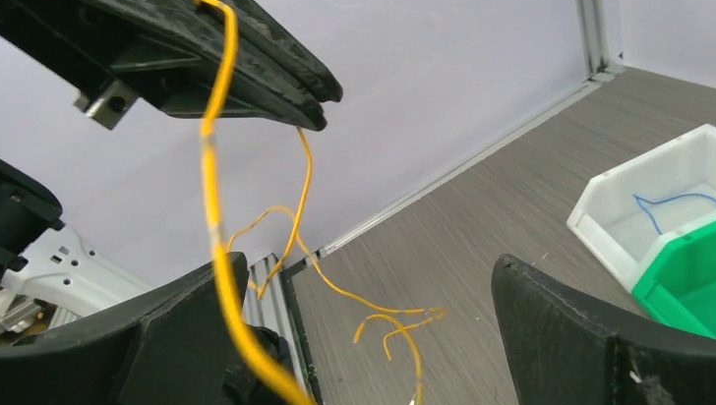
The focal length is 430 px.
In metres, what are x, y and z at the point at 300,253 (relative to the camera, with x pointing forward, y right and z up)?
(0.820, -0.109, -0.097)

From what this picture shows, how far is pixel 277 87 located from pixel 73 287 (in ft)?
1.280

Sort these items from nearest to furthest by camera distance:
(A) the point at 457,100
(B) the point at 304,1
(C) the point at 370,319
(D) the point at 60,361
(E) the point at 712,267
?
(D) the point at 60,361 < (E) the point at 712,267 < (C) the point at 370,319 < (B) the point at 304,1 < (A) the point at 457,100

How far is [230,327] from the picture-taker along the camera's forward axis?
0.136 m

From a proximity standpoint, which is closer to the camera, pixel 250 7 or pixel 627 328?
pixel 627 328

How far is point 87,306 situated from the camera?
1.335 ft

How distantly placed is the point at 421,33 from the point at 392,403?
555mm

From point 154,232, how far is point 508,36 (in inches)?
27.47

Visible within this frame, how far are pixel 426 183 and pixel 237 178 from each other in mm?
349

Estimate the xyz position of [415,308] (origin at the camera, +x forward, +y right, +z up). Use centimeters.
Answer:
(56.6, 7.8, -14.2)

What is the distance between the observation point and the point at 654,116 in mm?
619

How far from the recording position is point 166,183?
69.0 centimetres

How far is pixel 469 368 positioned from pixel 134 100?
0.432m

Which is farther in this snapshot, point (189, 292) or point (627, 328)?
point (189, 292)

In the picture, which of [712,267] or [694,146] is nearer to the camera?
[712,267]

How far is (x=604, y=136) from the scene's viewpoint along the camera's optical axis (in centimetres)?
63.7

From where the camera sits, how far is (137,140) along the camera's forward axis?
647mm

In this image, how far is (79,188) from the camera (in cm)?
65.4

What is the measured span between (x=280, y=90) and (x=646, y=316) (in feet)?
1.510

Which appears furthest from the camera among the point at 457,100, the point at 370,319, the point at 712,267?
the point at 457,100

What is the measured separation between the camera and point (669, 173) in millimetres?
483

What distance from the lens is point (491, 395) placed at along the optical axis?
0.433 meters

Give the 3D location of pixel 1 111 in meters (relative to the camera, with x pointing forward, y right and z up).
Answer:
(0.582, -0.474, 0.121)
